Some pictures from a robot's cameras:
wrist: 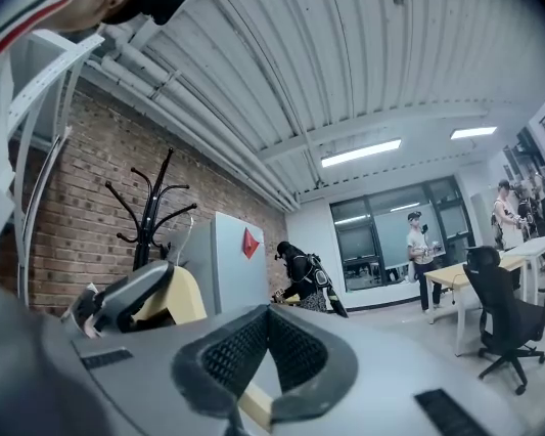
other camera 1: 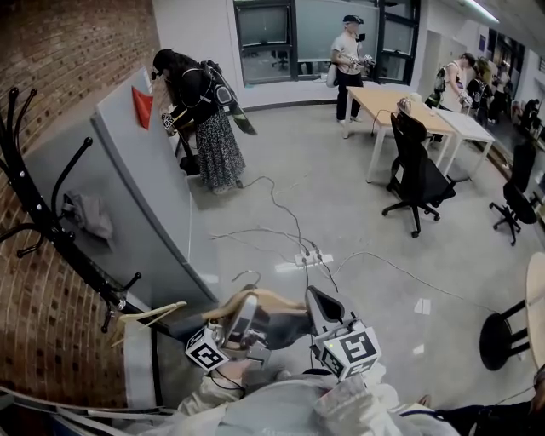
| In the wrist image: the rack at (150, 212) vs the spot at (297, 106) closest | The rack at (150, 212) |
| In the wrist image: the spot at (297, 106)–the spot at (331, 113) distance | 0.44 m |
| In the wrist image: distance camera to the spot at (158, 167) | 1.12 m |
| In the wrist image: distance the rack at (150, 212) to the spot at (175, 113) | 1.07 m |
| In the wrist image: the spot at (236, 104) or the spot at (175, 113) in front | The spot at (175, 113) |
